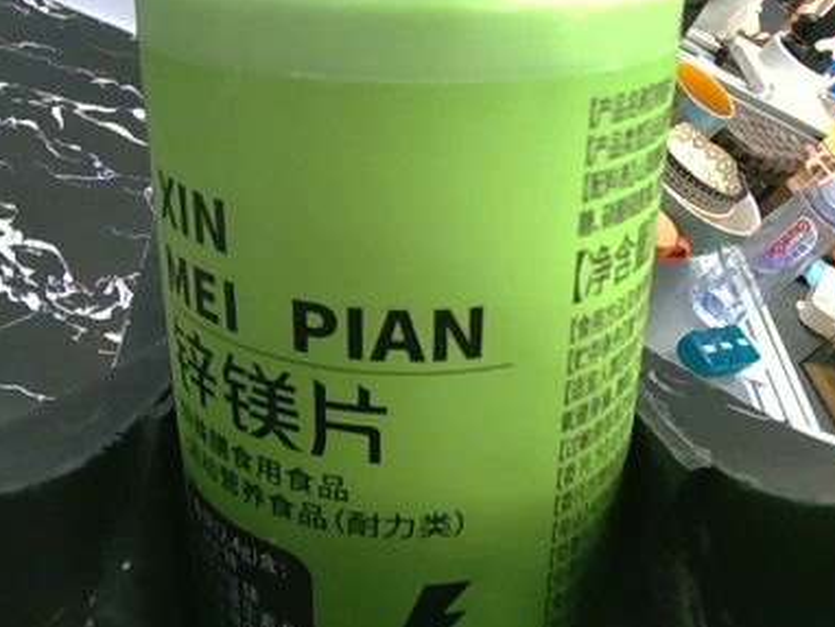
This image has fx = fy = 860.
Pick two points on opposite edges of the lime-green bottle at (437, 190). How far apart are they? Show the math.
Real size: about 4.8 cm
Edges: (154, 190), (656, 190)
Size in pixels = 656 - 154 = 502 px
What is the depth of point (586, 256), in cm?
7.7
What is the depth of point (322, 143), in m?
0.068
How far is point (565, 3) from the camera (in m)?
0.068
